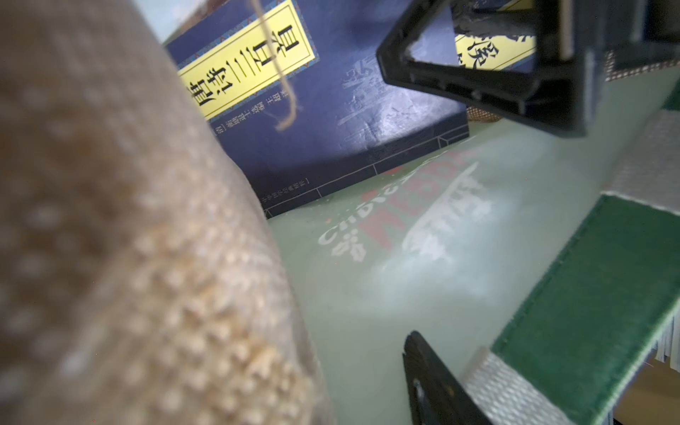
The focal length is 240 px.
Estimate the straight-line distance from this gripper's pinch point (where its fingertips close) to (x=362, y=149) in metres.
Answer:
0.118

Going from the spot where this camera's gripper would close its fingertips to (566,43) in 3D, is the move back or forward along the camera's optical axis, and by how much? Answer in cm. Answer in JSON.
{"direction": "back", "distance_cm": 2.7}

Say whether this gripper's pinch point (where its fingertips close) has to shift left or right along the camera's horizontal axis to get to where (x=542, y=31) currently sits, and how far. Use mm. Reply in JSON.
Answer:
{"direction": "right", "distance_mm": 61}

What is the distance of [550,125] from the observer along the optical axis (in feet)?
0.239

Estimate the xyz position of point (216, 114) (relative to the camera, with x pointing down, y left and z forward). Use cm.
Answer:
(-5.9, 8.2, 16.1)

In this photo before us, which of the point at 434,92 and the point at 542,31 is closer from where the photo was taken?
the point at 542,31

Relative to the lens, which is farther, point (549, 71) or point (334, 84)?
point (334, 84)

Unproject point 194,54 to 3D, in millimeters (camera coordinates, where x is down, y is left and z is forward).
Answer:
(-86, 86, 143)

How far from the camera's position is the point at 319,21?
0.442 ft

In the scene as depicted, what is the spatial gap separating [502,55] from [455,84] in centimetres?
9.6

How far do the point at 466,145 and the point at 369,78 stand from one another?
79mm

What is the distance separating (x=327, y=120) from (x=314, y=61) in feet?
0.110

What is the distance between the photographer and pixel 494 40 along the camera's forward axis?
0.150m

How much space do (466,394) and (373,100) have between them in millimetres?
147

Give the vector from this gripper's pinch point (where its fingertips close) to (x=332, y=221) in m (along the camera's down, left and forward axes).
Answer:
(-0.041, 0.004, 0.075)

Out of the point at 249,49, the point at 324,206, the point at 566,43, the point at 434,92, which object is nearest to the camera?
the point at 566,43

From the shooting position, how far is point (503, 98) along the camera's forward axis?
0.261 feet

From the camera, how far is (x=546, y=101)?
0.239 ft

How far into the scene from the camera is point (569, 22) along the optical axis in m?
0.066

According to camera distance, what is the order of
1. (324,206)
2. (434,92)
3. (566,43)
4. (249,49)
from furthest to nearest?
(324,206) > (249,49) > (434,92) > (566,43)

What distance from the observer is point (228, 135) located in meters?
0.169

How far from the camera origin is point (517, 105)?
0.078 metres

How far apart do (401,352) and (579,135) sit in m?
0.105

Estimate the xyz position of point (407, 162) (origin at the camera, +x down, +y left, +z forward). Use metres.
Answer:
(-0.031, -0.051, 0.175)

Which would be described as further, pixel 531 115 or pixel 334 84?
pixel 334 84

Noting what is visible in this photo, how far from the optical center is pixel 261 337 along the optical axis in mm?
67
